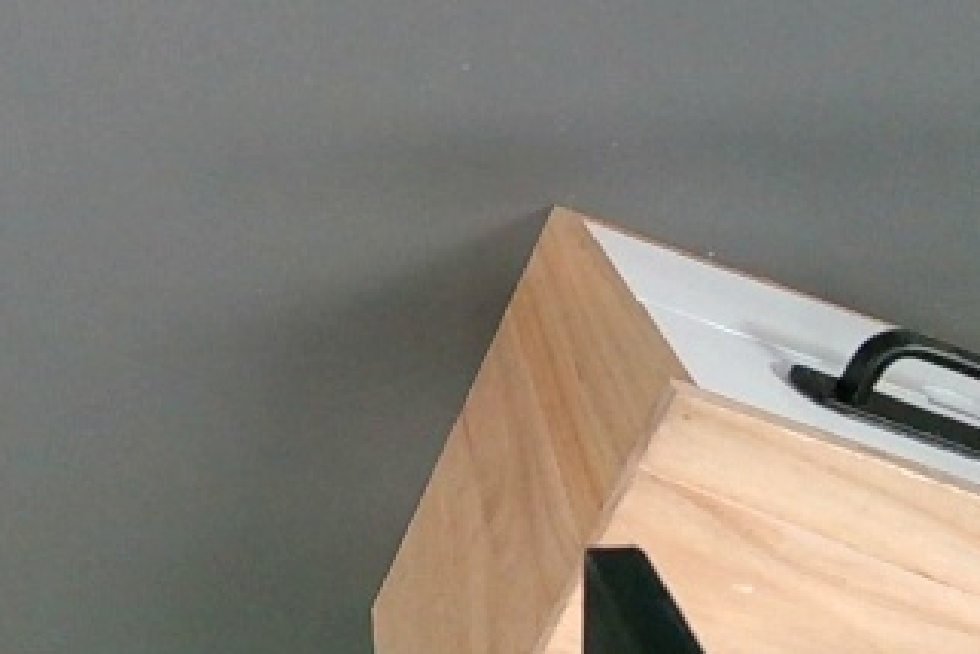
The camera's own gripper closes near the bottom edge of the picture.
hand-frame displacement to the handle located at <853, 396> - Right: 212 millimeters, then down: 43 millimeters, then forward: 279 millimeters
